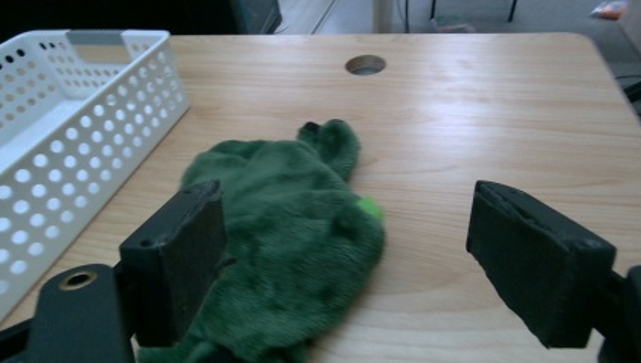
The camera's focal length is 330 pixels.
> Need the closer of point (534,324) and point (26,200) to the camera. Tell me briefly.
The nearer to the camera, of point (534,324) and point (26,200), is point (534,324).
> Point (537,72) — depth? Tell me briefly.
In camera coordinates, point (537,72) has a depth of 13.8 in.
> Depth estimate for point (296,84), please. Tell me briefly.
Relative to the camera, point (296,84) sits at a depth of 15.4 in.
> Does the camera see point (356,191) from a shorter distance than point (582,281)?
no
> What's the range from the camera to point (478,72)? Tell me briefly.
Point (478,72) is at a depth of 14.3 in.
> Tell me the distance between point (26,200) and point (356,191). Tell me briefly.
As the crow flies, point (26,200) to point (356,191) is 9.3 in.
> Q: distance between point (296,84) and point (534,324)? Tell me briefly.
Going straight from point (296,84) to point (534,324) covers 14.1 in.
